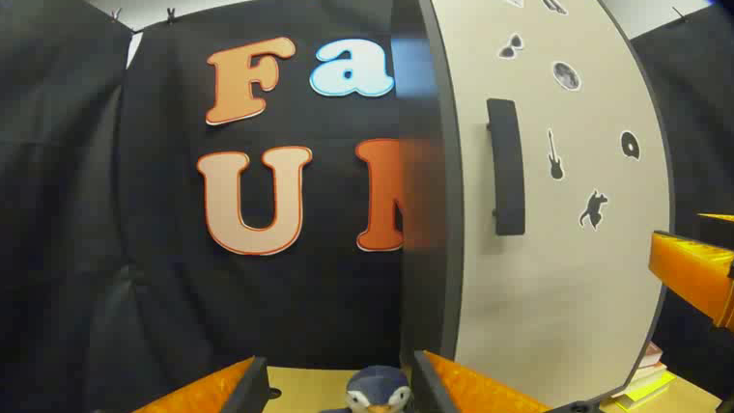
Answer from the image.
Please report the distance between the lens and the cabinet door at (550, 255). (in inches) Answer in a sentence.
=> Measured from the camera, the cabinet door at (550, 255) is 11.2 inches away.
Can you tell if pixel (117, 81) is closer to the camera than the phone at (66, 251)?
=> I don't see a phone.
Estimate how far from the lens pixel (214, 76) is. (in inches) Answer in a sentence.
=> By my estimate, pixel (214, 76) is 30.2 inches from the camera.
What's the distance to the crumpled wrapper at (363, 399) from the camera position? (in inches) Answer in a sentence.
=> The camera can't see the crumpled wrapper from here.
